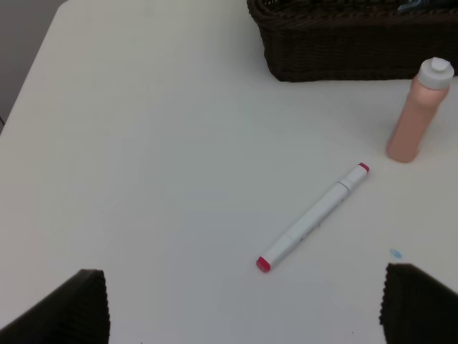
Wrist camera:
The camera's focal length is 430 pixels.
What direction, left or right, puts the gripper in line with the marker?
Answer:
I'd say right.
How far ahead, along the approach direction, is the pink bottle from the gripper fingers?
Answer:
About 26 centimeters, forward only.
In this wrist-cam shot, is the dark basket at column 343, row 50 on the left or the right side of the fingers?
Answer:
Easy: right.
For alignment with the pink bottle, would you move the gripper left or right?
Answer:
Right for the pink bottle.
